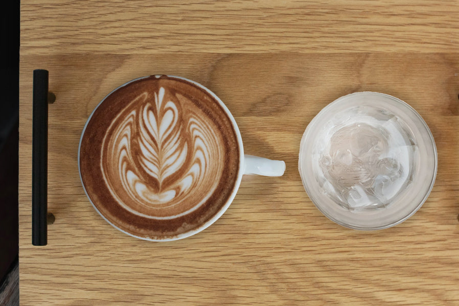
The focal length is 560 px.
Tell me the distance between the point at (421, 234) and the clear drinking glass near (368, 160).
6 cm
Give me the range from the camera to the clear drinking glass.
36 cm
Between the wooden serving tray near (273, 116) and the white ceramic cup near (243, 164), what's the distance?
4 cm
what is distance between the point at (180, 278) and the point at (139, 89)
12 cm
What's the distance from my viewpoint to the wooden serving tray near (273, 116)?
36 cm
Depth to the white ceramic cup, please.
33 cm
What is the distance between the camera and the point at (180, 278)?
36 cm
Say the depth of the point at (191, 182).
34 cm
